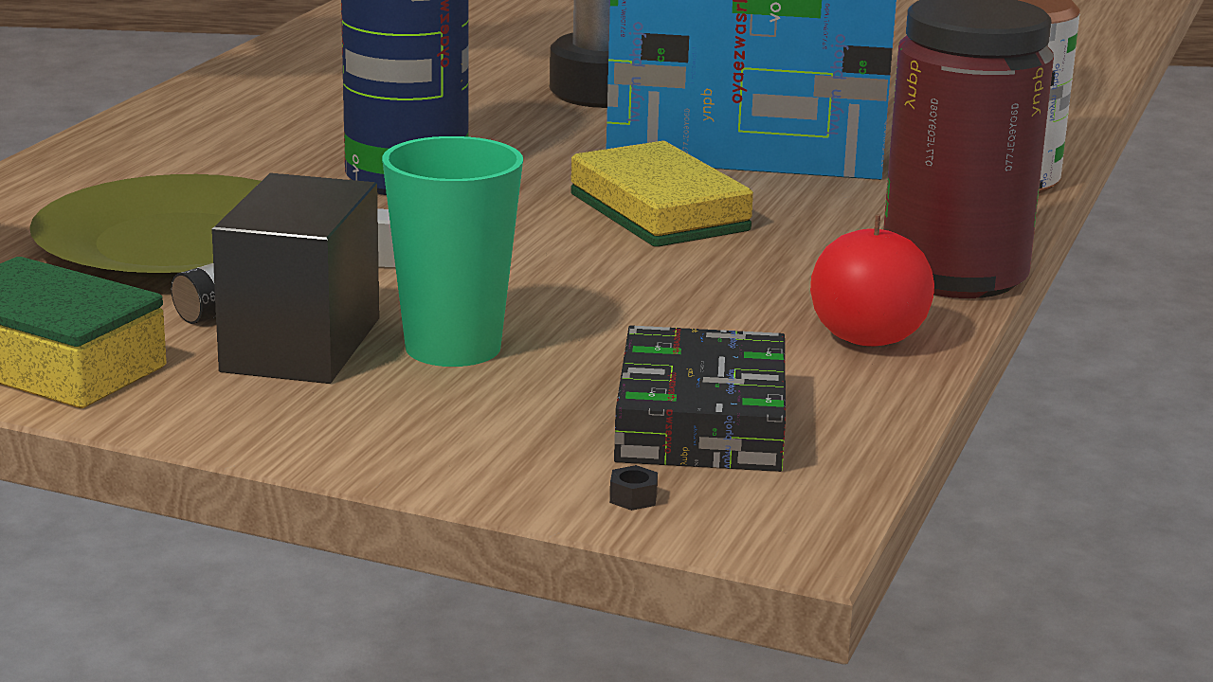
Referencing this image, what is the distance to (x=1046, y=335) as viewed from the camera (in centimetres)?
301.4

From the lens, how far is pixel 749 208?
3.967 feet

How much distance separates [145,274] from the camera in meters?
1.12

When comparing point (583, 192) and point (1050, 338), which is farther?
point (1050, 338)

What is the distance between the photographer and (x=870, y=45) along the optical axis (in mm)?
1271

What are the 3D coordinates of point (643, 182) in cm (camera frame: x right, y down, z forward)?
(2.1, -8.8, 121.3)

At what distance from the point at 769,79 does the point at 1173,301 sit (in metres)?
1.99

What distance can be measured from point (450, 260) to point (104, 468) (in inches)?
7.19

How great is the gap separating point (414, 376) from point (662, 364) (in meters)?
0.12

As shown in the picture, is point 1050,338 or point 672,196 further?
point 1050,338

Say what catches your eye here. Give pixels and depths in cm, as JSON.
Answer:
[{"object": "sponge", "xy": [661, 193], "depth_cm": 119.6}]

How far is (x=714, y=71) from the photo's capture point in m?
1.29

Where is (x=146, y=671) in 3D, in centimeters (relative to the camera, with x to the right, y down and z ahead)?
(-45.8, 32.8, 216.3)

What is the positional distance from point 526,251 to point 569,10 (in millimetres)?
510

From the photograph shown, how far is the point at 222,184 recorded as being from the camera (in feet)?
4.02

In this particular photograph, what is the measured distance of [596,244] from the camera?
119.0cm

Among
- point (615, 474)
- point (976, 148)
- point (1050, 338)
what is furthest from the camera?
point (1050, 338)

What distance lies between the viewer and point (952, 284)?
1.12m
